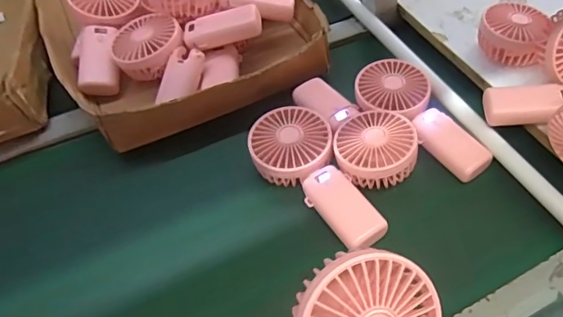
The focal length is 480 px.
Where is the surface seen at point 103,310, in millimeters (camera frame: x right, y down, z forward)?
(-254, 224, 758)

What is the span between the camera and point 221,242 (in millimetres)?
839

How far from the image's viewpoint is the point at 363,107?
54.0 cm

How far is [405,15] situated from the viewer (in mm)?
644

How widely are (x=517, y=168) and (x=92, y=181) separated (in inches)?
22.80

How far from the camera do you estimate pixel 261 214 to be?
848mm

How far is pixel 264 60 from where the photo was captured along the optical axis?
0.666 meters

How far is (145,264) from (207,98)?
1.240 feet

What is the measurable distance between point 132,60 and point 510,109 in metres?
0.449

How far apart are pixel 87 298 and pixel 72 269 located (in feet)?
0.163

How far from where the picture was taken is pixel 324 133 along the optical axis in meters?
0.511

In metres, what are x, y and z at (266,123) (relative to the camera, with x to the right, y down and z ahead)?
(-0.013, -0.038, 0.528)

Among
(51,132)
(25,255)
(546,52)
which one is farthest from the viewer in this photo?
(25,255)

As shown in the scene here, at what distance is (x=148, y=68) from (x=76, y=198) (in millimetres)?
231

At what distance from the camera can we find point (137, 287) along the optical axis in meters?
0.794

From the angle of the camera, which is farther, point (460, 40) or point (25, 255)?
point (25, 255)

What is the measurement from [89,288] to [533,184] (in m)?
0.632

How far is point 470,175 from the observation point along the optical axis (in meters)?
0.471

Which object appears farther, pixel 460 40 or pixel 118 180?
pixel 118 180

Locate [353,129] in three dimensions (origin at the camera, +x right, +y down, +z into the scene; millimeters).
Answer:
(80, -32, 505)

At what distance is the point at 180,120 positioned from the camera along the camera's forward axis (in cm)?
55.2

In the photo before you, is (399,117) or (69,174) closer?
(399,117)

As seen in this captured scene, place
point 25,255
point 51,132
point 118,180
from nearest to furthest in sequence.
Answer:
point 51,132 < point 25,255 < point 118,180
